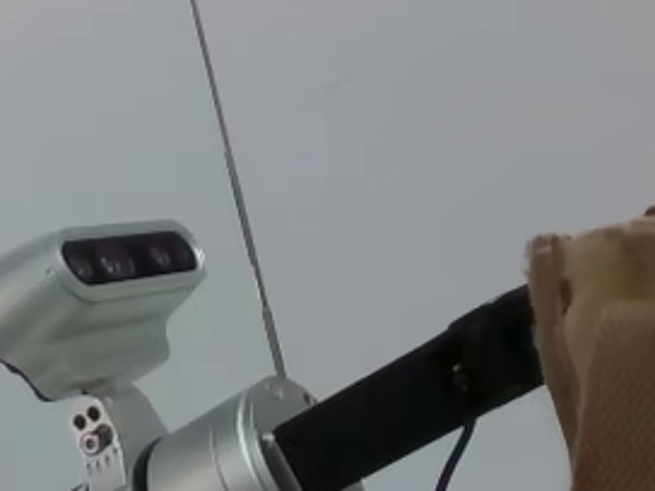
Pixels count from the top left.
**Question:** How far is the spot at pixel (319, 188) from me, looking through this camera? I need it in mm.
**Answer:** 842 millimeters.

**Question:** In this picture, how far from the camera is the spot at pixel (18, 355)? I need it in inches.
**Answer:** 19.9 inches.

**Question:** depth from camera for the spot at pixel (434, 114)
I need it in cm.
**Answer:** 85.5 centimeters.

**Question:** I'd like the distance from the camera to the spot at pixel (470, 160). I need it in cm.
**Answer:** 86.0 centimeters.

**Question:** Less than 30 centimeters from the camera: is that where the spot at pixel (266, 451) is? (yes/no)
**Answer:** No.

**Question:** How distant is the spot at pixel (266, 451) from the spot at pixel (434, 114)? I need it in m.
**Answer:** 0.404 meters.

